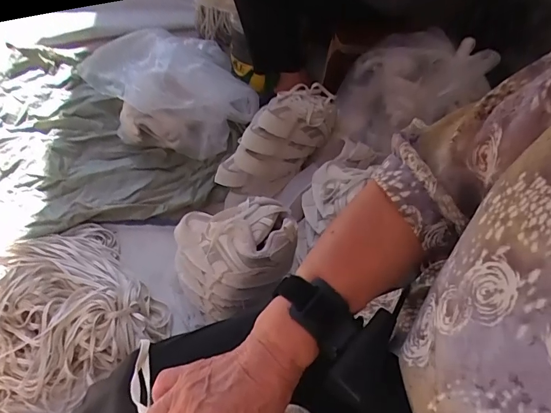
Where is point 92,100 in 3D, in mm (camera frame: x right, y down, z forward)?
(-553, -321, 1230)

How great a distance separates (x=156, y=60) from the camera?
3.673ft

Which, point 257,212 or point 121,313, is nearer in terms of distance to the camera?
point 257,212

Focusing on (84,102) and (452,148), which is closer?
(452,148)

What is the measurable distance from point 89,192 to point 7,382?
1.450 ft

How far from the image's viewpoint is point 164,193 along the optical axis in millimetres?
1016

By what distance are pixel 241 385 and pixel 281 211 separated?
35.9 cm

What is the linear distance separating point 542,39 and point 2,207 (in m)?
1.30

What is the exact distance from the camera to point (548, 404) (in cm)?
17.4

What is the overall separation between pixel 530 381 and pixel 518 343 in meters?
0.02

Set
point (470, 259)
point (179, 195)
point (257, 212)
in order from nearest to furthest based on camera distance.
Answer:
1. point (470, 259)
2. point (257, 212)
3. point (179, 195)

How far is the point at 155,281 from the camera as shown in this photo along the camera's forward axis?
2.901 feet

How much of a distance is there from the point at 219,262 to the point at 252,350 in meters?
0.30

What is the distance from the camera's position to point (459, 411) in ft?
0.66

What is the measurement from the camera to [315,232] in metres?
0.70

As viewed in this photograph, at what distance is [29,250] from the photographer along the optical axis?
0.84 metres

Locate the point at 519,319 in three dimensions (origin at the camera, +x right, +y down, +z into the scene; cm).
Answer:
(11.7, 5.4, 19.5)

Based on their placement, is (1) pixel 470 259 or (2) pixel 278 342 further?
(2) pixel 278 342

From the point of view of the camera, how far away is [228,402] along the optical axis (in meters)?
0.28

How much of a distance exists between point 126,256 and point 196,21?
40.97 inches

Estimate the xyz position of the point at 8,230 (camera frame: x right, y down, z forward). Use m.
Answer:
(-0.595, 0.055, 0.908)

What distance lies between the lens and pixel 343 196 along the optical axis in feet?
2.06

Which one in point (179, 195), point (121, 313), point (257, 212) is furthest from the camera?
point (179, 195)
